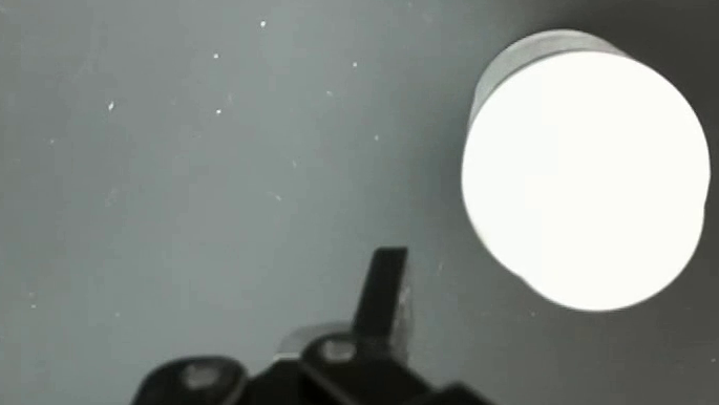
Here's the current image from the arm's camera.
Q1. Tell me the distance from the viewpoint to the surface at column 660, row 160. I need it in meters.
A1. 0.151 metres.

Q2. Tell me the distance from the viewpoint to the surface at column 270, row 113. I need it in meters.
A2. 0.254 metres.

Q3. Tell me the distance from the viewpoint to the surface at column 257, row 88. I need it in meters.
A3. 0.252 metres.

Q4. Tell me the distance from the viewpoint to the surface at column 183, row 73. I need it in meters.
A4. 0.254 metres.

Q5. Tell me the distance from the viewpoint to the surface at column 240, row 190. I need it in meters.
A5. 0.264 metres.

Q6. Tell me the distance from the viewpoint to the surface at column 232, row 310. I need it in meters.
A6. 0.278 metres.

